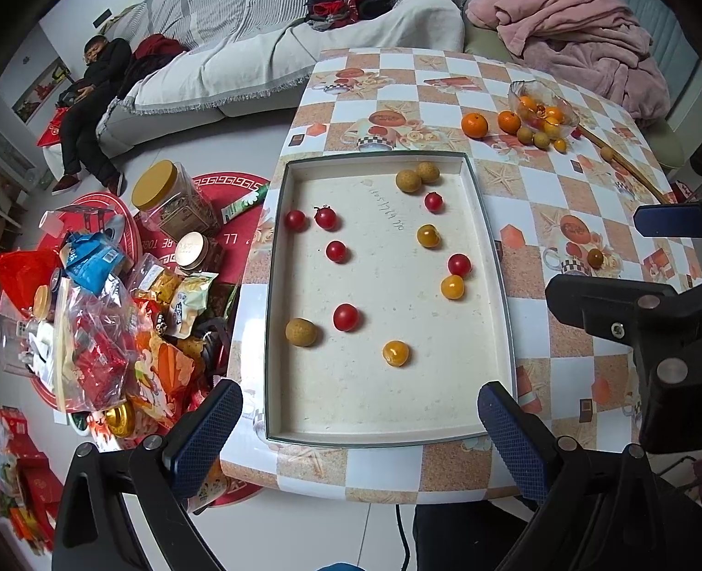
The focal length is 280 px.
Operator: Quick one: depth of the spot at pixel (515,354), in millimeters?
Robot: 235mm.
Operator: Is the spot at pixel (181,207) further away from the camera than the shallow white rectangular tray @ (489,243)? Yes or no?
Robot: Yes.
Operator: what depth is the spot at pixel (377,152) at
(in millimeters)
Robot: 294mm.
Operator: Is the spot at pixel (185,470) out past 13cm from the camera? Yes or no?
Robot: No.
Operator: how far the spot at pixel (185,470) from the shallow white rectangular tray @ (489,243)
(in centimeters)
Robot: 27.7cm.
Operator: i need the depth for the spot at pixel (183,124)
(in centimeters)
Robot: 107.0cm.
